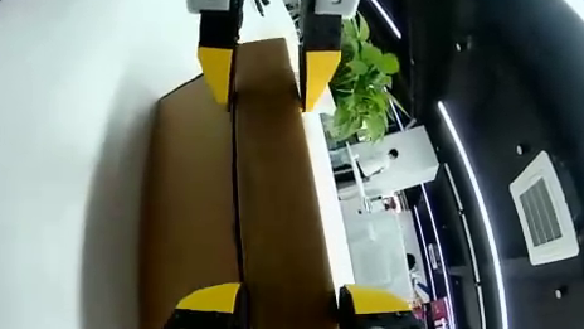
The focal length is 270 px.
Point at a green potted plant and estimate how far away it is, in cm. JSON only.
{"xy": [365, 87], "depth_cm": 67.0}
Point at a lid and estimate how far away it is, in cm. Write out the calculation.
Pixel: (282, 226)
Endpoints: (240, 264), (326, 249)
Apparent span = √((326 - 240)² + (264 - 249)²) = 87 px
Real span ≈ 4.0 cm
Depth = focal length · real span / apparent span = 270 · 4.0 / 87 = 12.4 cm
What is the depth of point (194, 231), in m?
0.150
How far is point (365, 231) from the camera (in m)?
1.144
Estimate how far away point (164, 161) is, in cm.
20.1
